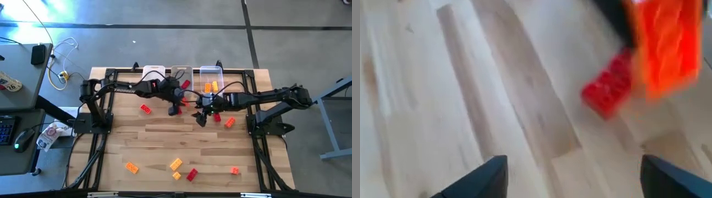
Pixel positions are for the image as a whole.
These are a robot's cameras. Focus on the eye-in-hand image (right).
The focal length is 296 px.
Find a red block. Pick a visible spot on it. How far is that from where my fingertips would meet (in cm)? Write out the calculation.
Where the fingertips would meet: at (578, 167), depth ≈ 10.9 cm
Red block: at (606, 89), depth ≈ 25.5 cm
Forward = object depth - fingertip depth = 25.5 - 10.9 = 14.6 cm
Right of the fingertips ≈ 3.8 cm
Down from the fingertips ≈ -4.3 cm
Total distance = √(forward² + right² + down²) = √(14.6² + 3.8² + (-4.3)²) = 15.7 cm
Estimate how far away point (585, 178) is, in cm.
25.1
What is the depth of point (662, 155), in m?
0.247
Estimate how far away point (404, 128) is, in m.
0.301
